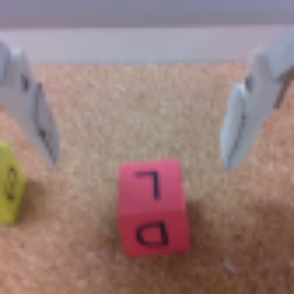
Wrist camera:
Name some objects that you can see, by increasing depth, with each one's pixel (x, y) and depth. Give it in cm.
- red letter block: [152, 197]; 18.1 cm
- yellow letter block: [12, 180]; 21.7 cm

